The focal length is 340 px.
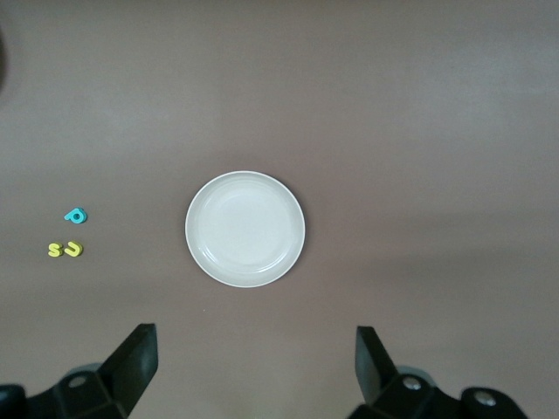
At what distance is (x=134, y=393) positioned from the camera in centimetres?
12.7

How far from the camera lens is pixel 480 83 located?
536mm

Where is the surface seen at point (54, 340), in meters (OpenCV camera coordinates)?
(-0.426, 0.242, 0.628)

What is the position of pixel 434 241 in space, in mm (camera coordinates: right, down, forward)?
(263, 53, 580)

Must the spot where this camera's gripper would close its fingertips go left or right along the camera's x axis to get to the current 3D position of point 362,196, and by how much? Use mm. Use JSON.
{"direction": "right", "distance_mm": 148}

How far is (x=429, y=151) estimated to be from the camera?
0.555m

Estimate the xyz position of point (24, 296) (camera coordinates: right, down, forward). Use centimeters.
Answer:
(-47.1, 15.7, 61.4)

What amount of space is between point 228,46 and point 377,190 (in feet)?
1.105

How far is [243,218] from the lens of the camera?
0.575 metres

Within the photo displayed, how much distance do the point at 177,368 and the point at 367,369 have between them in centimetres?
60.3

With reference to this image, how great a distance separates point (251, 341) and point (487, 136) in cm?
54.0

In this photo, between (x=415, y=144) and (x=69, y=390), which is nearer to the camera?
(x=69, y=390)

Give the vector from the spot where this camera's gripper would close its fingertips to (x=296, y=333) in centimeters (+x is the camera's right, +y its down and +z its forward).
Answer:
(3.8, 16.3, 45.1)

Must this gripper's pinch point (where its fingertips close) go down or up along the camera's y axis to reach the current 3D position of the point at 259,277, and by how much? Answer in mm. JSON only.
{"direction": "down", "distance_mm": 55}

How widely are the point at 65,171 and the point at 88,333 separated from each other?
0.984ft

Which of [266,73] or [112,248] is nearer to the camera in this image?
[266,73]

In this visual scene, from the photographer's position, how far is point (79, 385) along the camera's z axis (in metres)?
0.103

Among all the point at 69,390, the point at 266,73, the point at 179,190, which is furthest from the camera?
the point at 179,190

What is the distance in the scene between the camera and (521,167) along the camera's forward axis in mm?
556

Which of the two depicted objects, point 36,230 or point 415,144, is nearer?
point 415,144

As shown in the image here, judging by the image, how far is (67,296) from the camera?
613mm

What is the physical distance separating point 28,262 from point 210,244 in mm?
337

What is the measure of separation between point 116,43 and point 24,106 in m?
0.191

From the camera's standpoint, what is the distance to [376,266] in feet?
1.935

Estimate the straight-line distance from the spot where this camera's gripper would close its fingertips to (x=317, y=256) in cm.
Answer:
43.2

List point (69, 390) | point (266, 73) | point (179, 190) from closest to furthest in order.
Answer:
point (69, 390)
point (266, 73)
point (179, 190)

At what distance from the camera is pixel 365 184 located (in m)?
0.567
